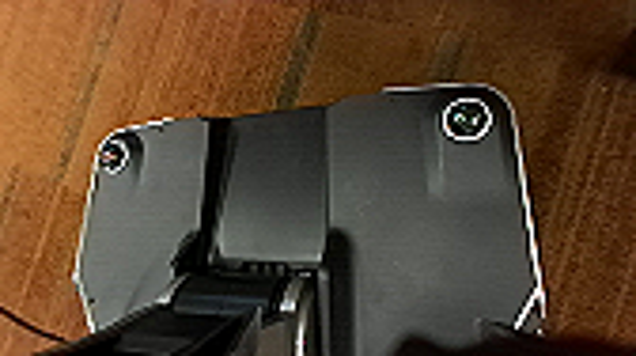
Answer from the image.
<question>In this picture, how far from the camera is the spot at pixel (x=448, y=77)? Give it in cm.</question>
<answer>About 69.7 cm.</answer>
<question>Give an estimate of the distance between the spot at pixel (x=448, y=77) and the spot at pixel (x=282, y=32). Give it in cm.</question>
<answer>About 39.7 cm.</answer>
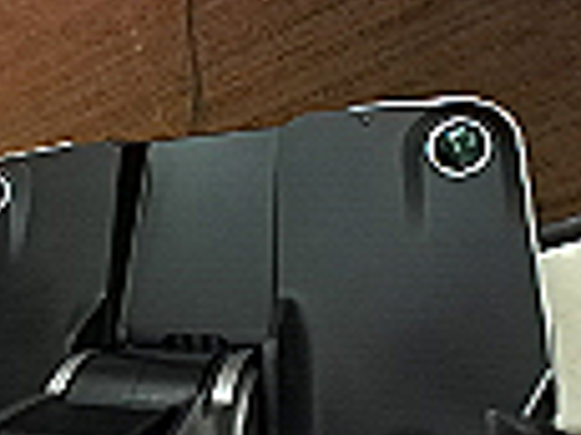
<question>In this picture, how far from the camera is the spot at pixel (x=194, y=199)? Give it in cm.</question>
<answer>About 51.3 cm.</answer>
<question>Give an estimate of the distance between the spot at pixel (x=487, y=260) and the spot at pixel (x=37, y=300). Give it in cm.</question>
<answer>About 46.4 cm.</answer>
